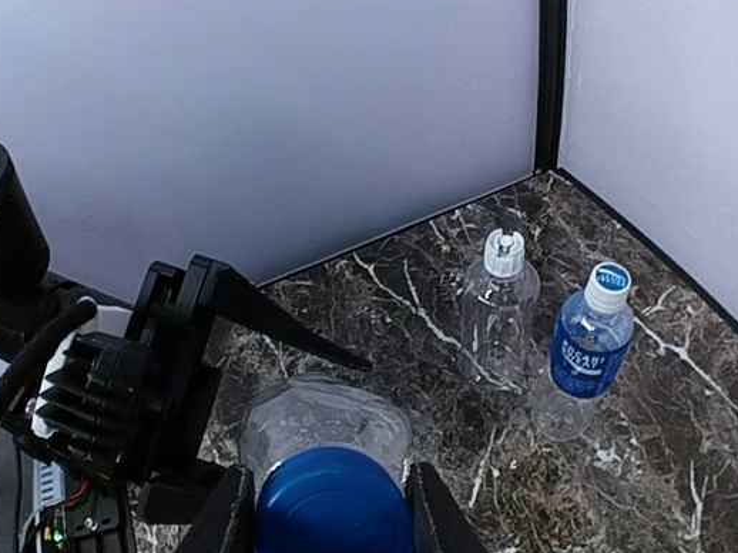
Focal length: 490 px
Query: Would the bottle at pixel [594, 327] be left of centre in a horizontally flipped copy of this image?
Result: Yes.
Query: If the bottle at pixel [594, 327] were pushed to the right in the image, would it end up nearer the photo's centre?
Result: No.
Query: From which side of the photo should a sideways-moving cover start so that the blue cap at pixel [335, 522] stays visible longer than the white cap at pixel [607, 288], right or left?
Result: Right.
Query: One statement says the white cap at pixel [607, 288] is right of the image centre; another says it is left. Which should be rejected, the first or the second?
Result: The second.
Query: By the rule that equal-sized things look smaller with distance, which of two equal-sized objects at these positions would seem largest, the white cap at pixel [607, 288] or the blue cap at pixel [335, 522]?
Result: The blue cap.
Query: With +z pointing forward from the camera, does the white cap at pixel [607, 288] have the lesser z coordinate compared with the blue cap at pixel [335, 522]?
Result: No.
